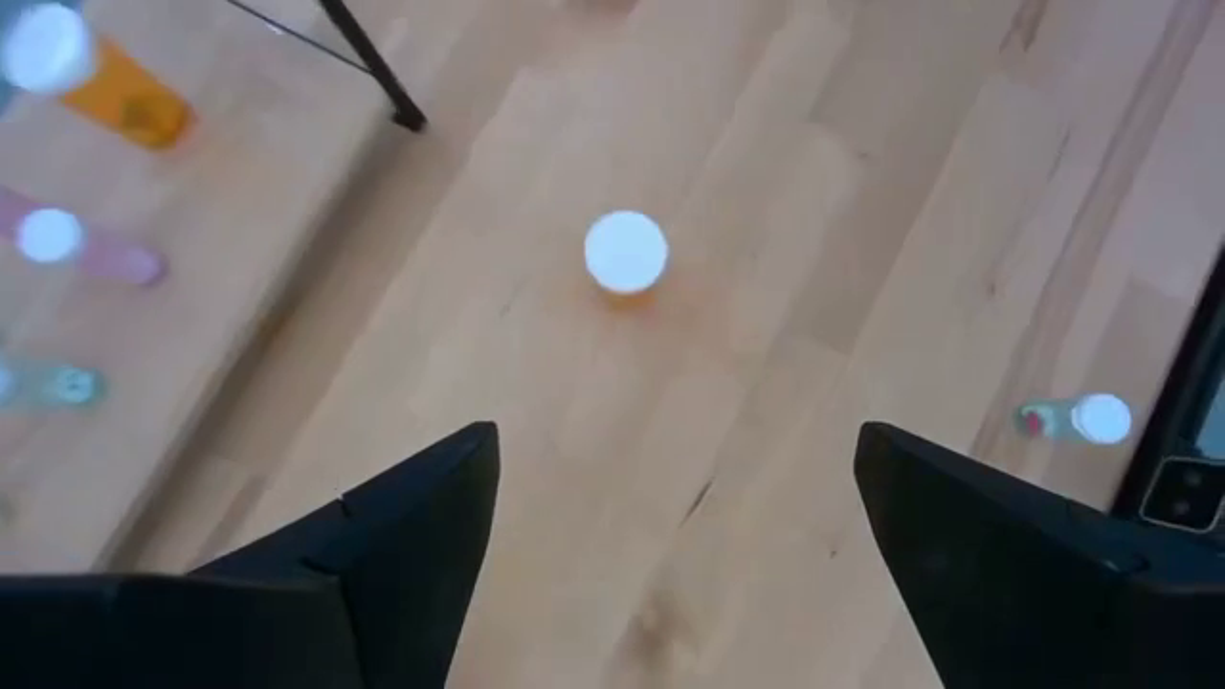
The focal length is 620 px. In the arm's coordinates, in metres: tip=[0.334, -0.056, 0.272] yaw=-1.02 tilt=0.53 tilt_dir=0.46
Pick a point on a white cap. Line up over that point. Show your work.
White cap: at (626, 245)
Where the gripper would land: (612, 463)
Offset right in the picture ≈ 0.005 m
Offset up in the picture ≈ 0.115 m
Picture right, in the arm's axes = (cos(yaw), sin(yaw)) = (cos(-1.02), sin(-1.02)) = (0.523, -0.852)
Picture up, in the arm's axes = (-sin(yaw), cos(yaw)) = (0.852, 0.523)
Move = offset right * picture right + offset up * picture up = 0.005 * (0.523, -0.852) + 0.115 * (0.852, 0.523) = (0.101, 0.056) m
Target = tip + move = (0.334, -0.056) + (0.101, 0.056) = (0.435, 0.000) m
Distance to move = sqrt(0.101^2 + 0.056^2) = 0.115 m
Lined up already (within 0.02 m)? 0.115 >= 0.02, so no
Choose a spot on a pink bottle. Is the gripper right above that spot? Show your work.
Pink bottle: at (48, 236)
Where the gripper would land: (612, 463)
Offset right in the picture ≈ -0.273 m
Offset up in the picture ≈ 0.106 m
Picture right, in the arm's axes = (cos(yaw), sin(yaw)) = (cos(-1.02), sin(-1.02)) = (0.523, -0.852)
Picture up, in the arm's axes = (-sin(yaw), cos(yaw)) = (0.852, 0.523)
Move = offset right * picture right + offset up * picture up = -0.273 * (0.523, -0.852) + 0.106 * (0.852, 0.523) = (-0.052, 0.288) m
Target = tip + move = (0.334, -0.056) + (-0.052, 0.288) = (0.282, 0.232) m
Distance to move = sqrt((-0.052)^2 + 0.288^2) = 0.293 m
Lined up (within 0.02 m)? 0.293 >= 0.02, so no
